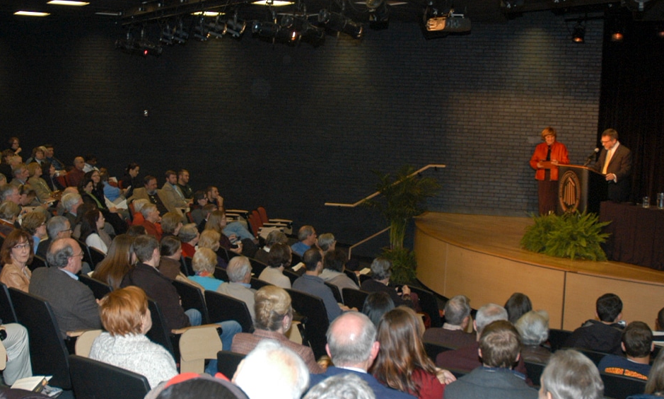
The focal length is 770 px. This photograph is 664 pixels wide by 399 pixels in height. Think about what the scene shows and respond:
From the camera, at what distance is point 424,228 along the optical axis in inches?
466

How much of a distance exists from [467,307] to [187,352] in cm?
192

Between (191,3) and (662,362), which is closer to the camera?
(662,362)

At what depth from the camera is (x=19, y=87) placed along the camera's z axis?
15.5m

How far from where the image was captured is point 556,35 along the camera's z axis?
13.1m

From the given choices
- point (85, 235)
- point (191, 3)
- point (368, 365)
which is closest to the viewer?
point (368, 365)

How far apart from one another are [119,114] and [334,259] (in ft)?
29.9

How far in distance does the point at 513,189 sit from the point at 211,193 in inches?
203

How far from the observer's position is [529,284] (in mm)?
8973

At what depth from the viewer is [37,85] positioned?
1540 cm

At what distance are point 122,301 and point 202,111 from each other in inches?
459

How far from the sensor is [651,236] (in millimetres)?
8722

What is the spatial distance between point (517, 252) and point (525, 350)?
15.5ft

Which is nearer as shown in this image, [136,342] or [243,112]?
[136,342]

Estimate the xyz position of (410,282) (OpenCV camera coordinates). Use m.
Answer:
(1.19, 1.27, 11.98)

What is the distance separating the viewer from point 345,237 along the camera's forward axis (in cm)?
1433

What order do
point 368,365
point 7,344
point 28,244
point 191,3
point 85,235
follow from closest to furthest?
1. point 368,365
2. point 7,344
3. point 28,244
4. point 85,235
5. point 191,3

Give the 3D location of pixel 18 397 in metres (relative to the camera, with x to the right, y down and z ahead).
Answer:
(-0.92, 0.58, 2.19)

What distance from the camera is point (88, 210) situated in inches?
301

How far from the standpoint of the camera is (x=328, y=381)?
220 centimetres

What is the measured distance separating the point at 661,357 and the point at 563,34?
407 inches

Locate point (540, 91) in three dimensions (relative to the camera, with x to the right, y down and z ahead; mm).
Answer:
(3432, -1786, 13129)

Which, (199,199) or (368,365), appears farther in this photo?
(199,199)
